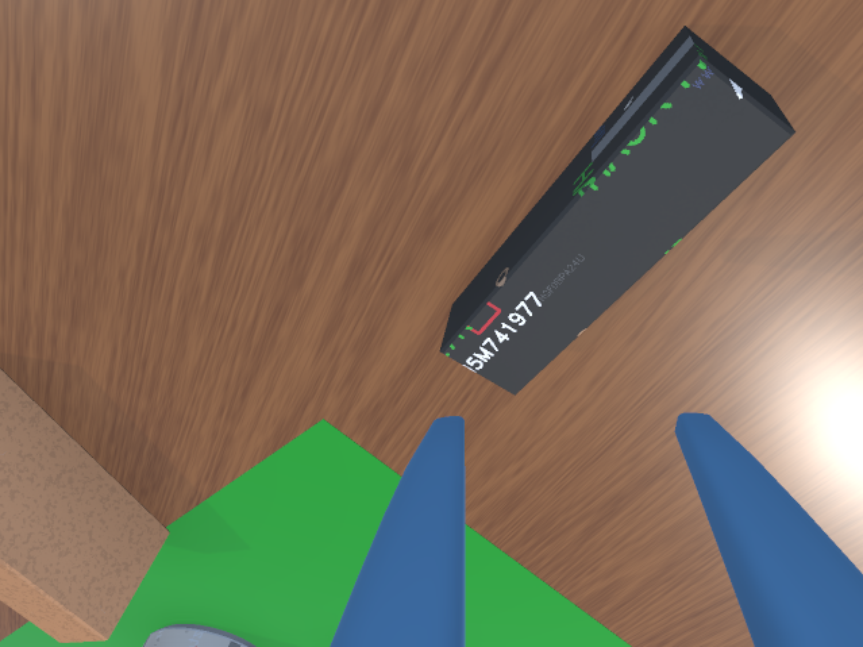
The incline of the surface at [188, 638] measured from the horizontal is 90°.
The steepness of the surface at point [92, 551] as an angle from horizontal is 90°.
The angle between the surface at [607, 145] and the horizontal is 90°.
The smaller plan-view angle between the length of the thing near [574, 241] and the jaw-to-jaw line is 56°.
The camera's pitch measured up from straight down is 40°.
